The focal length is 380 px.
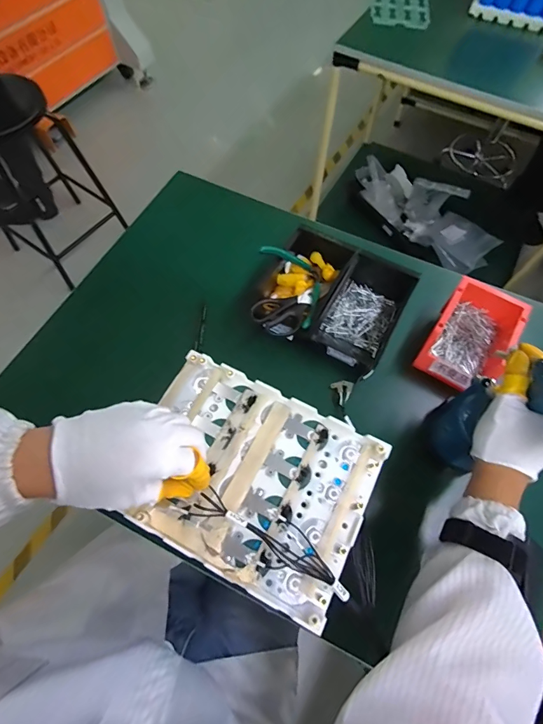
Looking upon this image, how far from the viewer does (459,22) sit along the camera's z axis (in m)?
1.16

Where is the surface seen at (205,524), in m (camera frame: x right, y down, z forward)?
(-0.062, 0.153, 0.354)

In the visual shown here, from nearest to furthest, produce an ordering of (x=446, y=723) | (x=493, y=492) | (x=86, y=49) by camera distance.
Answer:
(x=446, y=723), (x=493, y=492), (x=86, y=49)

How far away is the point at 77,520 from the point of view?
49.63 inches

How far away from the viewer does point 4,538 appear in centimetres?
138.7

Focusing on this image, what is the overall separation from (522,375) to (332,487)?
213 mm

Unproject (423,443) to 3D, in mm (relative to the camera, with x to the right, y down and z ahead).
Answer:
(224, 121, 555)

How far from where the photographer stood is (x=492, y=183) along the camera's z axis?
6.249 ft

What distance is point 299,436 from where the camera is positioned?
39.0 cm

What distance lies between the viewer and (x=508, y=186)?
71.06 inches

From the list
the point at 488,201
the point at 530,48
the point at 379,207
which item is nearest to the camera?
the point at 530,48

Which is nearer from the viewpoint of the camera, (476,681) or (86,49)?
(476,681)

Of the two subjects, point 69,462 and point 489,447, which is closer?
point 69,462

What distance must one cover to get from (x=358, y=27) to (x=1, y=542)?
6.774 ft

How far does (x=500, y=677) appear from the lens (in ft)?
0.89

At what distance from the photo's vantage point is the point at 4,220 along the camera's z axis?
1.86m

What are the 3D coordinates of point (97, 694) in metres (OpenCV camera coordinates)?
(-0.141, 0.270, 0.305)

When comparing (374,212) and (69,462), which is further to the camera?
(374,212)

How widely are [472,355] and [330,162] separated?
1946 millimetres

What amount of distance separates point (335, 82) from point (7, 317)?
6.441 ft

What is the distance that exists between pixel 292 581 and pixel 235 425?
15.3 cm

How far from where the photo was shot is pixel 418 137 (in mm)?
2179

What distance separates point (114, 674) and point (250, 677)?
0.21m
